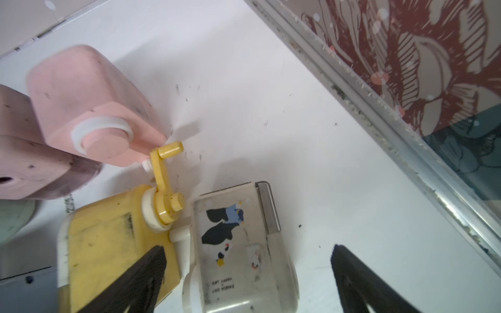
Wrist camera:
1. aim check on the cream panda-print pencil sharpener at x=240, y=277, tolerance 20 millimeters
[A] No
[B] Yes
A
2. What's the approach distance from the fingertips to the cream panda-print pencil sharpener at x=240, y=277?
0.7 centimeters
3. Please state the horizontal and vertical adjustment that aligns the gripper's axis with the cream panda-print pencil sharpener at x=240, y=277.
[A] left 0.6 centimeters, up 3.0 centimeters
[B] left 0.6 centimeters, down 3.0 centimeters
B
